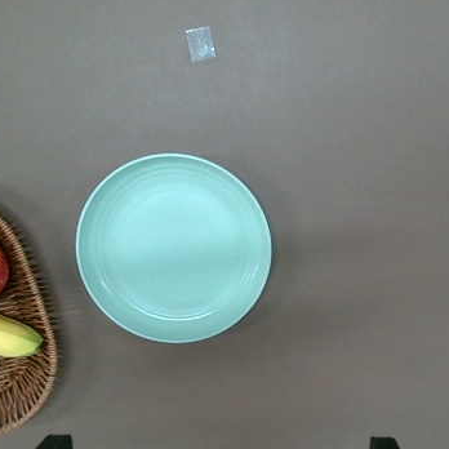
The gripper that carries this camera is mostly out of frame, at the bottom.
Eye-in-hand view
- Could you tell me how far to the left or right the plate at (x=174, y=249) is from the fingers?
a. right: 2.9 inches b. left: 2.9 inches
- b
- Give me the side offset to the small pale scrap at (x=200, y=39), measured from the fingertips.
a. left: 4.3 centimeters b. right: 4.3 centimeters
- a
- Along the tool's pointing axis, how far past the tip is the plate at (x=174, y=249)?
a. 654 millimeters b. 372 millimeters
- b
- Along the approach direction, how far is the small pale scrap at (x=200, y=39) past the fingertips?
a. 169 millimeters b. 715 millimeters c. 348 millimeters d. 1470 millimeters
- c
